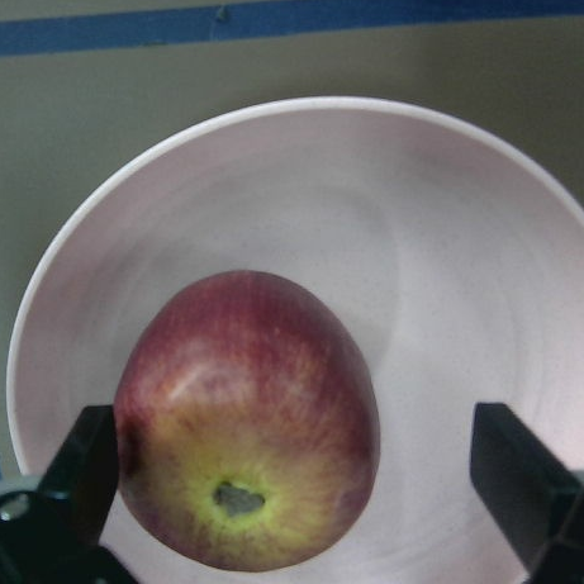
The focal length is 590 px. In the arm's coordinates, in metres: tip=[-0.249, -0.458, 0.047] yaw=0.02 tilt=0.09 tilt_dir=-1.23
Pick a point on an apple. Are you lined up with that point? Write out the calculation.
Apple: at (246, 419)
Spot straight below the gripper: (292, 421)
Gap right in the image ≈ -0.013 m
Gap up in the image ≈ 0.013 m
Image right, in the arm's axes = (cos(yaw), sin(yaw)) = (cos(0.02), sin(0.02)) = (1.000, 0.020)
Image up, in the arm's axes = (-sin(yaw), cos(yaw)) = (-0.020, 1.000)
Move = gap right × image right + gap up × image up = -0.013 × (1.000, 0.020) + 0.013 × (-0.020, 1.000) = (-0.013, 0.013) m
New position = tip + move = (-0.249, -0.458) + (-0.013, 0.013) = (-0.262, -0.445) m
Length of the move = √((-0.013)² + 0.013²) = 0.018 m
Lined up (within 0.02 m)? 0.018 < 0.02, so yes
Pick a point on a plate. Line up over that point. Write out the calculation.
Plate: at (468, 294)
Spot straight below the gripper: (292, 421)
Gap right in the image ≈ 0.062 m
Gap up in the image ≈ 0.020 m
Image right, in the arm's axes = (cos(yaw), sin(yaw)) = (cos(0.02), sin(0.02)) = (1.000, 0.020)
Image up, in the arm's axes = (-sin(yaw), cos(yaw)) = (-0.020, 1.000)
Move = gap right × image right + gap up × image up = 0.062 × (1.000, 0.020) + 0.020 × (-0.020, 1.000) = (0.062, 0.021) m
New position = tip + move = (-0.249, -0.458) + (0.062, 0.021) = (-0.187, -0.437) m
Length of the move = √(0.062² + 0.021²) = 0.065 m
Lined up to begin with (within 0.02 m)? 0.065 ≥ 0.02, so no
